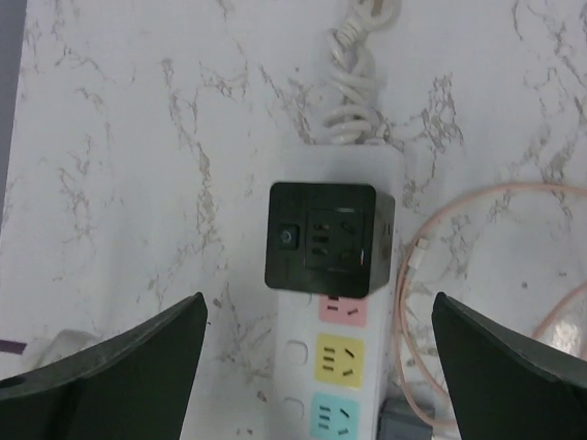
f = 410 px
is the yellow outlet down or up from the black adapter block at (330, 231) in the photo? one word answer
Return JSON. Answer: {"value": "down"}
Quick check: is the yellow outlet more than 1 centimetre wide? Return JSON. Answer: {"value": true}
